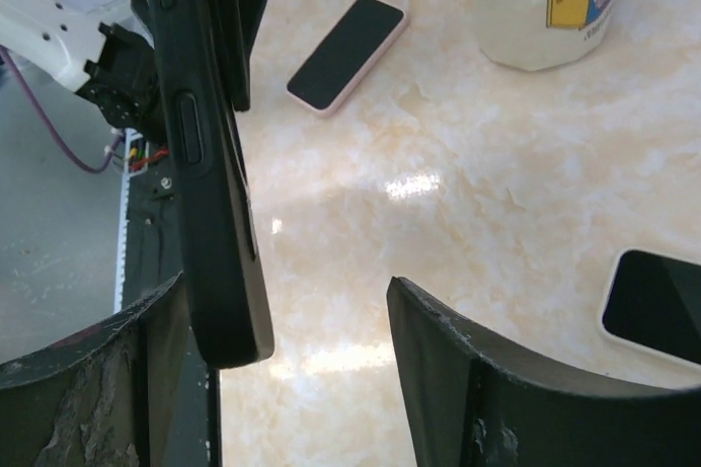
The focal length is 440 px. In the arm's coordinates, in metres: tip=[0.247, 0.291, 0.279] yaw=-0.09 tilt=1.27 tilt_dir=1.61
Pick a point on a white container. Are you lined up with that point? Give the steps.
White container: pixel (539, 28)
Going straight down, the gripper lands at: (290, 287)
Gap right in the picture ≈ 0.143 m
Gap up in the picture ≈ 0.254 m
Picture right, in the arm's axes = (cos(yaw), sin(yaw)) = (cos(-0.09), sin(-0.09)) = (0.996, -0.090)
Picture up, in the arm's axes = (-sin(yaw), cos(yaw)) = (0.090, 0.996)
Move = gap right · picture right + gap up · picture up = 0.143 · (0.996, -0.090) + 0.254 · (0.090, 0.996) = (0.165, 0.240) m
Target = tip + move = (0.247, 0.291) + (0.165, 0.240) = (0.412, 0.531) m
Length of the move = √(0.165² + 0.240²) = 0.291 m
Lined up (within 0.02 m)? 0.291 ≥ 0.02, so no
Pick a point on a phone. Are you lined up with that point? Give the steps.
Phone: pixel (366, 31)
Going straight down, the gripper lands at: (290, 287)
Gap right in the picture ≈ -0.012 m (measured in the arm's xy plane; from this camera angle, the point appears right of the landing spot)
Gap up in the picture ≈ 0.354 m
Picture right, in the arm's axes = (cos(yaw), sin(yaw)) = (cos(-0.09), sin(-0.09)) = (0.996, -0.090)
Picture up, in the arm's axes = (-sin(yaw), cos(yaw)) = (0.090, 0.996)
Move = gap right · picture right + gap up · picture up = -0.012 · (0.996, -0.090) + 0.354 · (0.090, 0.996) = (0.020, 0.354) m
Target = tip + move = (0.247, 0.291) + (0.020, 0.354) = (0.267, 0.645) m
Length of the move = √(0.020² + 0.354²) = 0.355 m
Lined up (within 0.02 m)? 0.355 ≥ 0.02, so no
